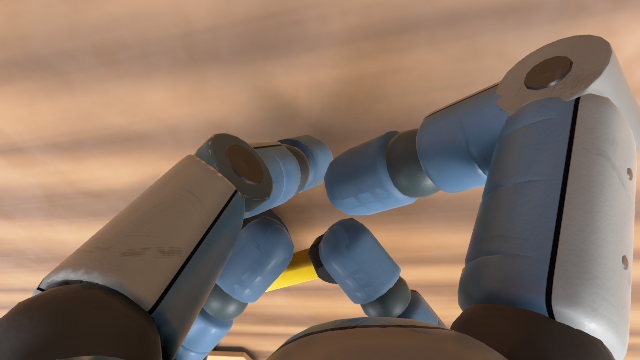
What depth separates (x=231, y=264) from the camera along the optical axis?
126 millimetres

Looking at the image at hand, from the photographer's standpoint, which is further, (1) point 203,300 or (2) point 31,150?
(2) point 31,150

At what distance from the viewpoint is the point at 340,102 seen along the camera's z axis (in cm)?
16.1

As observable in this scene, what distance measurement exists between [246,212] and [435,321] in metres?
0.08

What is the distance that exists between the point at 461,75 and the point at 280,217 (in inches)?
5.07

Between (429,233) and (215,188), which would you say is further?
(429,233)

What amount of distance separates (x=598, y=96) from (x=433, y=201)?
0.450ft

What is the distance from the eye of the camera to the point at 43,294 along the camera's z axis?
0.163 feet

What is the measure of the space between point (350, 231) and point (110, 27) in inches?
4.86

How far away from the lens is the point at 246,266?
12.5cm

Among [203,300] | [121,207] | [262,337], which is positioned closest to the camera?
[203,300]

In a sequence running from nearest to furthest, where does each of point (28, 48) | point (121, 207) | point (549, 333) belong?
point (549, 333) < point (28, 48) < point (121, 207)

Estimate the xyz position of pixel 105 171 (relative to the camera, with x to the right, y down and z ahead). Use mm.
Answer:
(-123, -5, 214)

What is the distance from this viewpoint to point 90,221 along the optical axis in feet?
0.83

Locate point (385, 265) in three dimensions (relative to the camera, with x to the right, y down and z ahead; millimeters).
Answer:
(23, 30, 130)

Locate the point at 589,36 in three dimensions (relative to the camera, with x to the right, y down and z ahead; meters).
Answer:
(0.052, -0.027, 0.072)

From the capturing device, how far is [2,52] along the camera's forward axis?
163mm

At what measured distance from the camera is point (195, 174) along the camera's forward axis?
0.265ft

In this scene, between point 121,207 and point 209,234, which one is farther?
point 121,207

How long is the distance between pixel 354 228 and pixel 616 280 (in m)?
0.09

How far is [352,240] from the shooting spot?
0.419 ft

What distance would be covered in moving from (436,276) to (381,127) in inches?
5.20

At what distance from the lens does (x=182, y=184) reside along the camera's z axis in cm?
7.6
